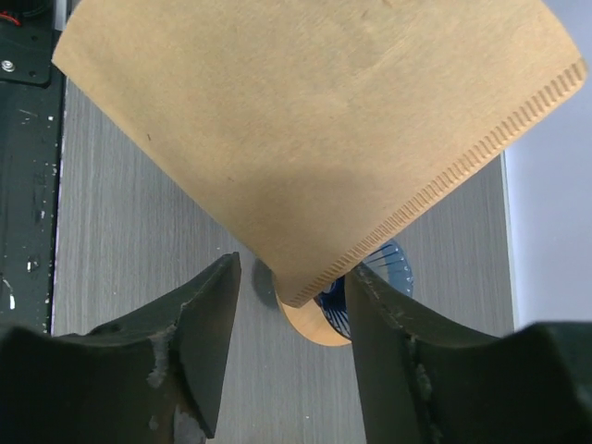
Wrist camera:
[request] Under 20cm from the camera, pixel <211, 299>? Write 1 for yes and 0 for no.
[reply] 1
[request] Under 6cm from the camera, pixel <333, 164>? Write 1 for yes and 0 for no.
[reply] 0
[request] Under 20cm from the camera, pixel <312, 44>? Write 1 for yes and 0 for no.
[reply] 1
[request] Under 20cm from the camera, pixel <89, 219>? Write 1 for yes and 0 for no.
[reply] 0
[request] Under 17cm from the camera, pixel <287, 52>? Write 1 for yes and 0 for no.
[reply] 1
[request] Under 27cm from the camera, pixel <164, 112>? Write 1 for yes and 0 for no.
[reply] 1
